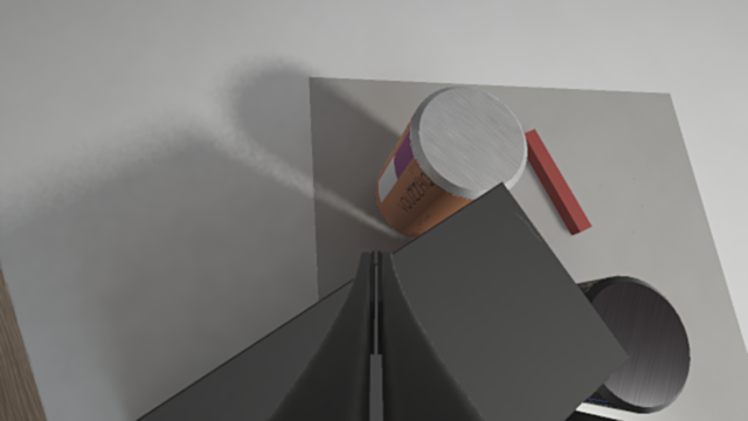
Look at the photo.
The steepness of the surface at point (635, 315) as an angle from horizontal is 0 degrees.
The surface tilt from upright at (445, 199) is 0 degrees.
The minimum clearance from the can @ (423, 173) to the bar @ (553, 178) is 74 mm.
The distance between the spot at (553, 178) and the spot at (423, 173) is 178 mm.
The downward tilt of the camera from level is 70 degrees.
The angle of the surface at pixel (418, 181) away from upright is 0 degrees.
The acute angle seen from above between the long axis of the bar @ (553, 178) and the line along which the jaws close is 64 degrees.
